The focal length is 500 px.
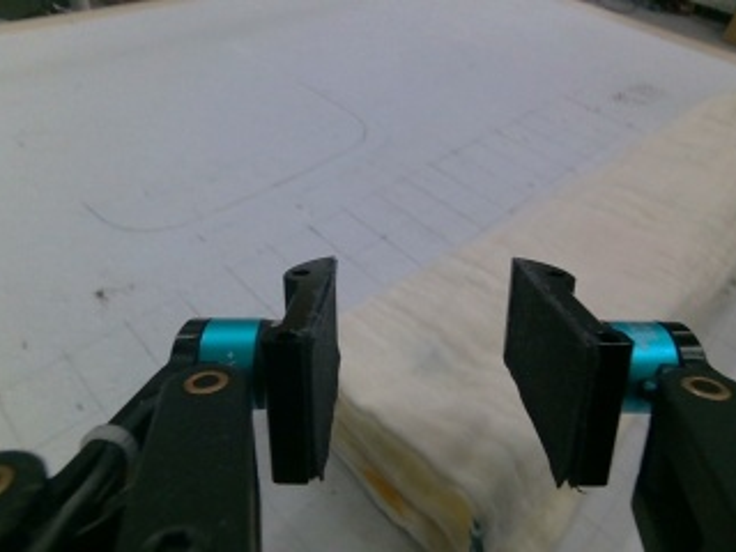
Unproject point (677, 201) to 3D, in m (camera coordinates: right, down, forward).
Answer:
(0.127, -0.031, 0.201)

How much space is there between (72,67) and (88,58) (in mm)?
14

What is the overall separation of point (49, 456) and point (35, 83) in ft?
0.75

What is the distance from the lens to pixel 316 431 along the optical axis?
7.6 cm

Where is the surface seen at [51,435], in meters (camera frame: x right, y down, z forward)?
(-0.085, 0.043, 0.134)

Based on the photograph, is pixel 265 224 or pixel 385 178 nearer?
pixel 265 224

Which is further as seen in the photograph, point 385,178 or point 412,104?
point 412,104

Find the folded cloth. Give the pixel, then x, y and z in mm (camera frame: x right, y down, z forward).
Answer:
[474, 320], at (31, 13, 144)

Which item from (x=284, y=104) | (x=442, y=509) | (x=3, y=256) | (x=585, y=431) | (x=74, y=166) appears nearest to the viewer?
(x=585, y=431)

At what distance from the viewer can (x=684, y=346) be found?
0.248ft

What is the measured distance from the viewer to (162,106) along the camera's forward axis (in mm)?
265

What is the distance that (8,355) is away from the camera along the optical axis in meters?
0.15

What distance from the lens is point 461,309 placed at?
14.7 cm

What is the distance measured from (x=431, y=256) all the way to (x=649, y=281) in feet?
0.26

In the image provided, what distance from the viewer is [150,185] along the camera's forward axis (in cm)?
21.6

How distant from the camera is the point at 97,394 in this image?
0.472 feet

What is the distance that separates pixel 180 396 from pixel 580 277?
13.8 centimetres

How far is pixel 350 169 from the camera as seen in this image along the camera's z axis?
0.24 metres
